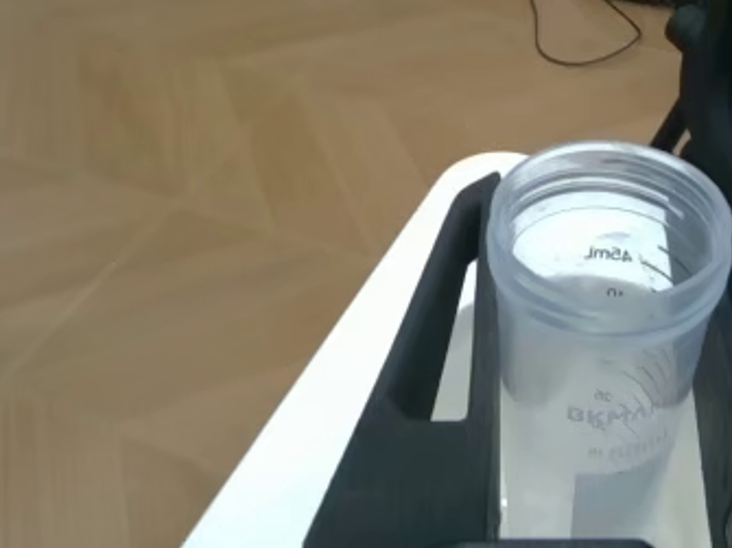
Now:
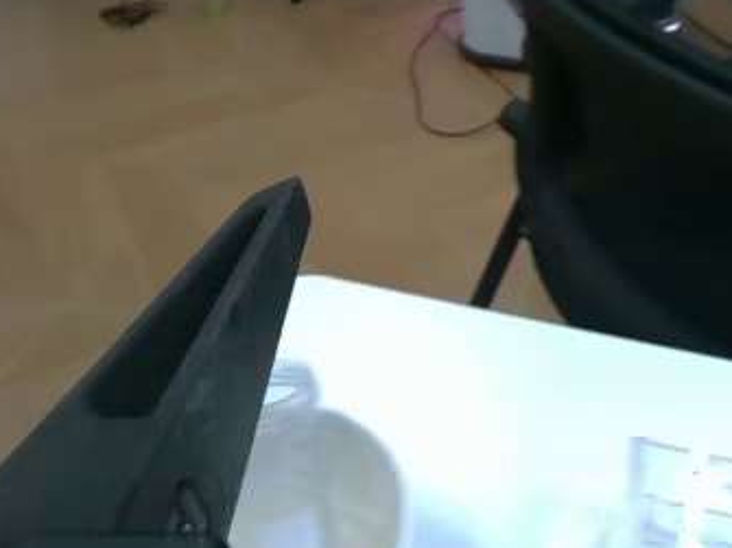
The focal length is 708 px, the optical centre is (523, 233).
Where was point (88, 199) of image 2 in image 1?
[205, 101]
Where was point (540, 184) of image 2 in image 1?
[712, 104]
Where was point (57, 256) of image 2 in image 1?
[174, 154]
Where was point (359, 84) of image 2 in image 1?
[477, 5]
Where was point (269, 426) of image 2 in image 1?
[568, 307]
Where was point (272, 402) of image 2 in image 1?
[568, 274]
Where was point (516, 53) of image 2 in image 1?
out of view
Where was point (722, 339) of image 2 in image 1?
out of view
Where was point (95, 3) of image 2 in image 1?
out of view
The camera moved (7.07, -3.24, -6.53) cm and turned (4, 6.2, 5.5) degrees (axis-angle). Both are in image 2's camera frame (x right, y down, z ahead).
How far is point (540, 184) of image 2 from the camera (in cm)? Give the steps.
Match in image 1: (712, 104)
Lens distortion: small
Corrected for the turn = (712, 104) rotated by (-4, -6.2, -5.5) degrees = (620, 143)
Disparity in x = 620 - 540 = 80 px
Pixels from centre = 620 - 523 = 97 px
Depth = (focal length * move right - pixels from centre * move ahead) / disparity = (708 * 7.07 - 97 * (-6.53)) / 80 = (5005.56 - (-633.41)) / 80 = 5638.97 / 80 = 70.5 cm
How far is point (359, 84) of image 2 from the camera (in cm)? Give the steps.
Match in image 1: (477, 5)
Lens distortion: small
Corrected for the turn = (477, 5) rotated by (-4, -6.2, -5.5) degrees = (382, 65)
Disparity in x = 382 - 359 = 23 px
Pixels from centre = 382 - 523 = -141 px
Depth = (focal length * move right - pixels from centre * move ahead) / disparity = (708 * 7.07 - (-141) * (-6.53)) / 23 = (5005.56 - 920.73) / 23 = 4084.83 / 23 = 177.6 cm
